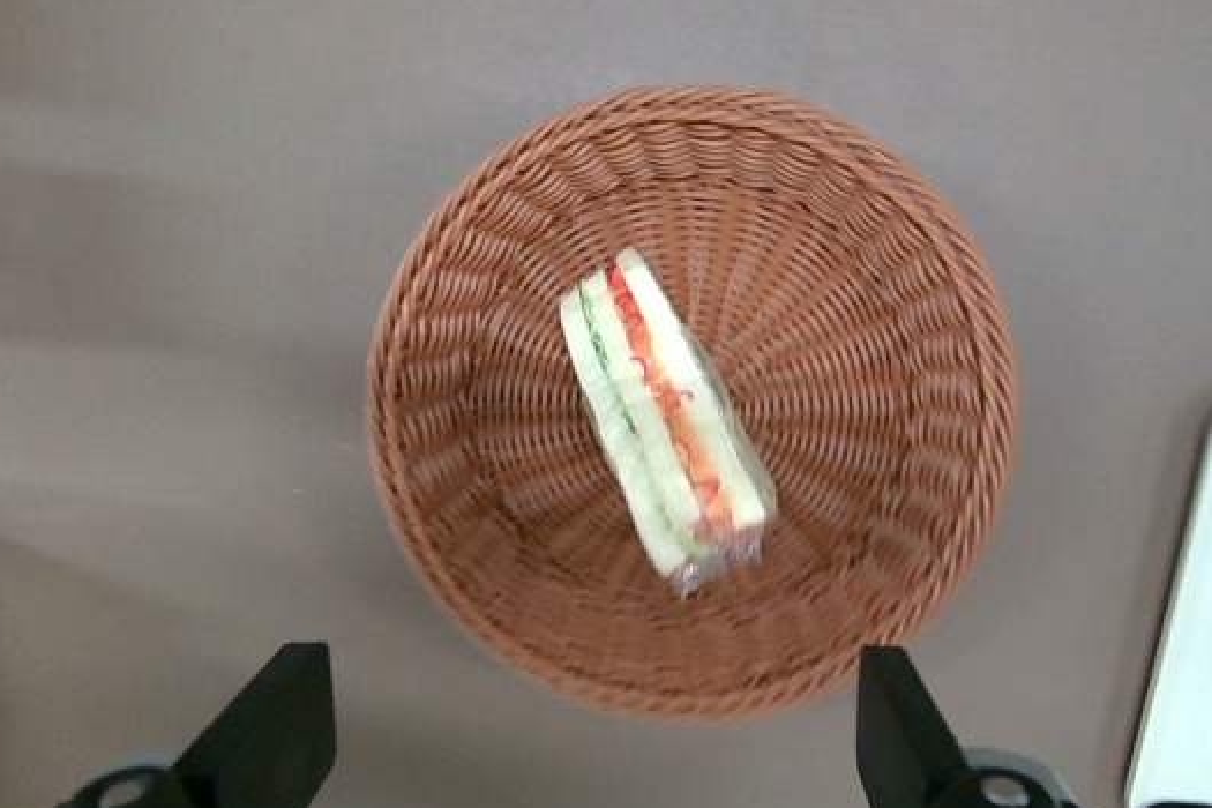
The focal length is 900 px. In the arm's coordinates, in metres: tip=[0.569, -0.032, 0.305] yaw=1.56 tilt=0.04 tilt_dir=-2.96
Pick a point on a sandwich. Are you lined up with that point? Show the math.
Sandwich: pixel (663, 421)
Where the gripper would land: (639, 440)
Offset right in the image ≈ 0.010 m
Offset up in the image ≈ 0.007 m
Image right, in the arm's axes = (cos(yaw), sin(yaw)) = (cos(1.56), sin(1.56)) = (0.011, 1.000)
Image up, in the arm's axes = (-sin(yaw), cos(yaw)) = (-1.000, 0.011)
Move = offset right × image right + offset up × image up = 0.010 × (0.011, 1.000) + 0.007 × (-1.000, 0.011) = (-0.007, 0.010) m
Goal = tip + move = (0.569, -0.032) + (-0.007, 0.010) = (0.562, -0.022) m
Distance to move = √((-0.007)² + 0.010²) = 0.012 m
Lined up (within 0.02 m)? 0.012 < 0.02, so yes
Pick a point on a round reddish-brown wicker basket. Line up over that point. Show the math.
Round reddish-brown wicker basket: pixel (455, 430)
Where the gripper would land: (639, 440)
Offset right in the image ≈ -0.093 m
Offset up in the image ≈ -0.012 m
Image right, in the arm's axes = (cos(yaw), sin(yaw)) = (cos(1.56), sin(1.56)) = (0.011, 1.000)
Image up, in the arm's axes = (-sin(yaw), cos(yaw)) = (-1.000, 0.011)
Move = offset right × image right + offset up × image up = -0.093 × (0.011, 1.000) + (-0.012) × (-1.000, 0.011) = (0.011, -0.093) m
Goal = tip + move = (0.569, -0.032) + (0.011, -0.093) = (0.580, -0.125) m
Distance to move = √(0.011² + (-0.093)²) = 0.094 m
Already lined up (within 0.02 m)? 0.094 ≥ 0.02, so no
